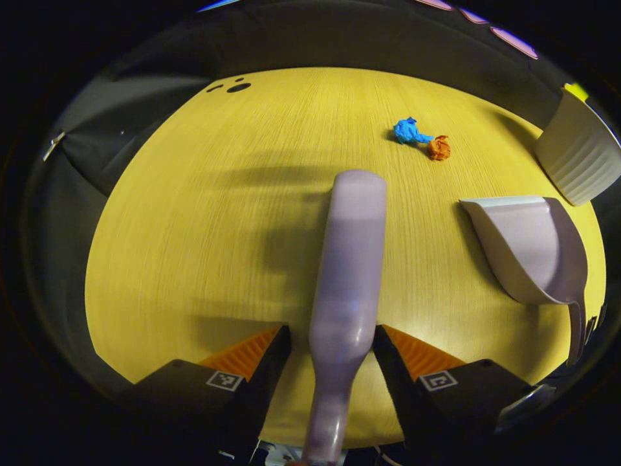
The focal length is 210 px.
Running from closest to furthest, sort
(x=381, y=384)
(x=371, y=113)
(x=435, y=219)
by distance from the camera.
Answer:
(x=381, y=384), (x=435, y=219), (x=371, y=113)

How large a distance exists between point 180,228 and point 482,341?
0.321m

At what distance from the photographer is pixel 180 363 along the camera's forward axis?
6.7 centimetres

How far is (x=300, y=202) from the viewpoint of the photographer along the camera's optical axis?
18.4 centimetres

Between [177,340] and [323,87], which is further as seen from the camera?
[323,87]

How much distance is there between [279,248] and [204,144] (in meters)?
0.213

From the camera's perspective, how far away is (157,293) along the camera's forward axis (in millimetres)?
156

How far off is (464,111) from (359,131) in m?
0.274

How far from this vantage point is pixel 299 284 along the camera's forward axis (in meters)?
0.154

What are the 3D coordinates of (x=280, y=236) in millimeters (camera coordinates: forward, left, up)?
(172, 25, -3)

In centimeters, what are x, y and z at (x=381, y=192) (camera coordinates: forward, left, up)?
(13.7, -4.9, 3.3)

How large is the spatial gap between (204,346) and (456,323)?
21.6cm

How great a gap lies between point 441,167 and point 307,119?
183 millimetres

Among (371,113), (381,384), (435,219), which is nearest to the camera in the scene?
(381,384)

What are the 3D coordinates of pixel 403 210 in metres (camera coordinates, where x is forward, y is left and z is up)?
(0.174, -0.084, 0.024)

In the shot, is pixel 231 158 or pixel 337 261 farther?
pixel 231 158

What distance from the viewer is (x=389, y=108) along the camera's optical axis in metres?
0.246

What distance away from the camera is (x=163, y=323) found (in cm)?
14.3

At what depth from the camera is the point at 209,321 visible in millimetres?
144

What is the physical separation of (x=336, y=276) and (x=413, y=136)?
19.9cm

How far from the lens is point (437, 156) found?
0.620 feet

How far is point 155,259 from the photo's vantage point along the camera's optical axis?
17.2 cm

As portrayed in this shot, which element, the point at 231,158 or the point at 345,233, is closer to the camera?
the point at 345,233
